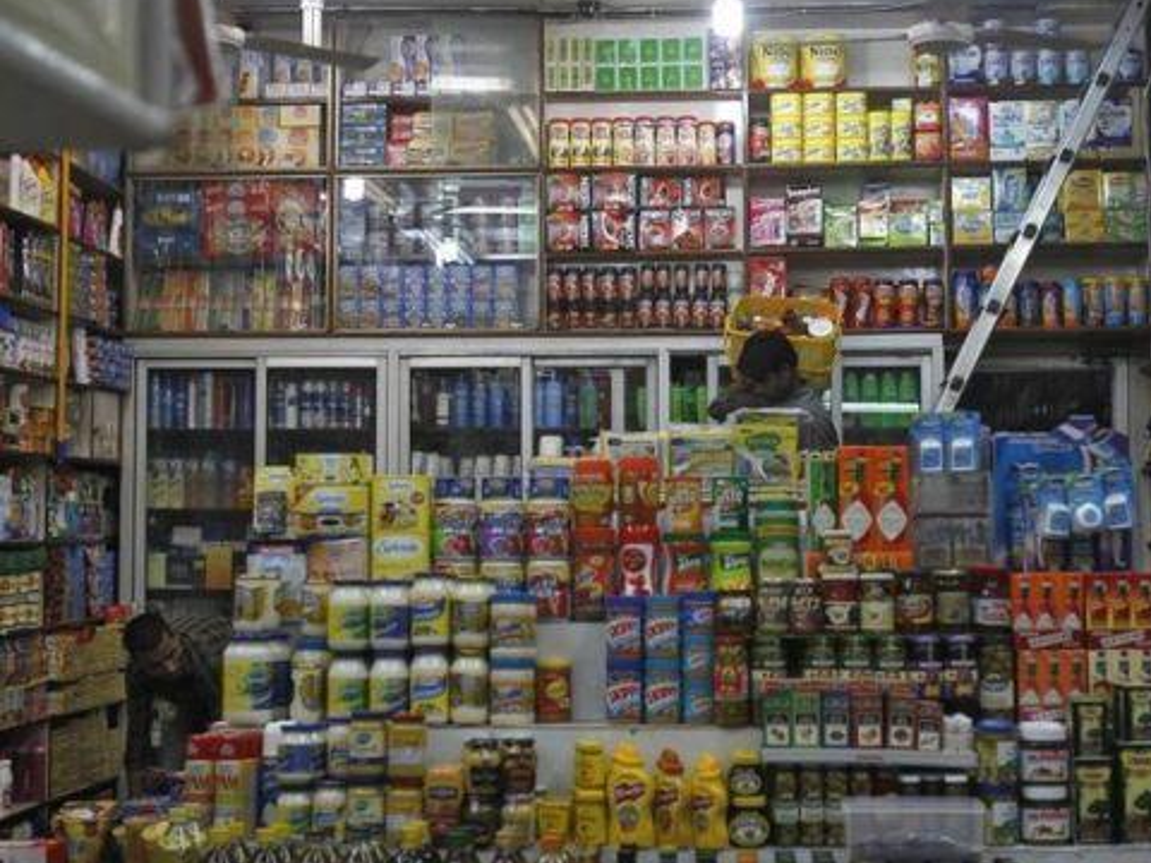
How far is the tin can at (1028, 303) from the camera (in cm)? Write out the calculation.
Endpoints: (1028, 279), (1028, 327)
Physical span: about 23.8 cm
Span in the image = 327 - 279 = 48 px
Focal length: about 1590 px
Depth = focal length * physical span / span in the image = 1590 * 23.8 / 48 = 788.4 cm
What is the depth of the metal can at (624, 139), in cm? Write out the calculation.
Endpoints: (623, 117), (623, 165)
Physical span: about 24.7 cm
Span in the image = 165 - 117 = 48 px
Depth = focal length * physical span / span in the image = 1590 * 24.7 / 48 = 818.2 cm
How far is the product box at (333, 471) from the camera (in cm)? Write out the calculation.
Endpoints: (293, 469), (374, 468)
Physical span: about 23.7 cm
Span in the image = sqrt((374 - 293)^2 + (469 - 468)^2) = 81 px
Depth = focal length * physical span / span in the image = 1590 * 23.7 / 81 = 465.2 cm
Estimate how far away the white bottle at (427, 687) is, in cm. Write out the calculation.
Endpoints: (429, 652), (429, 723)
Physical span: about 17.2 cm
Span in the image = 723 - 652 = 71 px
Depth = focal length * physical span / span in the image = 1590 * 17.2 / 71 = 385.2 cm
